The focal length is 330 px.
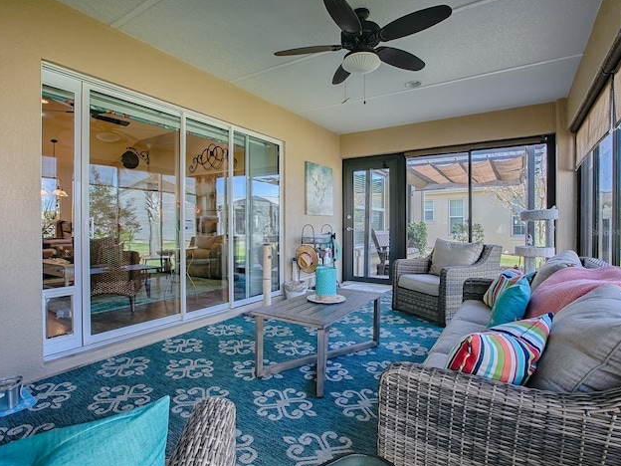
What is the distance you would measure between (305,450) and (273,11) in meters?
3.03

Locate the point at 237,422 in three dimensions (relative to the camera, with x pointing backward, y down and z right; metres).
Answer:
(-1.83, 1.06, -0.41)

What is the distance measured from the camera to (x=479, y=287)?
2.96 m

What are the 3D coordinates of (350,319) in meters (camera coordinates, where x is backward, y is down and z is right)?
(-3.84, 1.00, 0.47)

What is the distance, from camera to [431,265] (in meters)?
4.21

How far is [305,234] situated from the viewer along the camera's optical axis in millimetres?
5328

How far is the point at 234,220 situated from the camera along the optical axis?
13.8 ft

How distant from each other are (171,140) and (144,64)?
0.82m

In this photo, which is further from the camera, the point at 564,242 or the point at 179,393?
the point at 564,242

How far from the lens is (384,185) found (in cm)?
600

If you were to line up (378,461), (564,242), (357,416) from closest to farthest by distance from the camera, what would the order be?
(378,461) < (357,416) < (564,242)

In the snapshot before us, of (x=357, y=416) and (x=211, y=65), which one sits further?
(x=211, y=65)

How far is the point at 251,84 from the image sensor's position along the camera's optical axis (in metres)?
4.00

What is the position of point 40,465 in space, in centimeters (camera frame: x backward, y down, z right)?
(-44, 31, -36)

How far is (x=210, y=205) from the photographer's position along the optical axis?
4151 millimetres

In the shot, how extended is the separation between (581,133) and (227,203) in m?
4.28

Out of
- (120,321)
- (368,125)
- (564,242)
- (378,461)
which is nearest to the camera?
(378,461)

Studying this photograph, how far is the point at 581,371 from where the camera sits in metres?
0.93

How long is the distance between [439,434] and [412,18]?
7.58 feet

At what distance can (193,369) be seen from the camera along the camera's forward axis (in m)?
2.50

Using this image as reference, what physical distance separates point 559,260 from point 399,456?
2026 millimetres

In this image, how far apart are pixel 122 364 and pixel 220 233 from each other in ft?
6.31

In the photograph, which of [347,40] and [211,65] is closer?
[347,40]
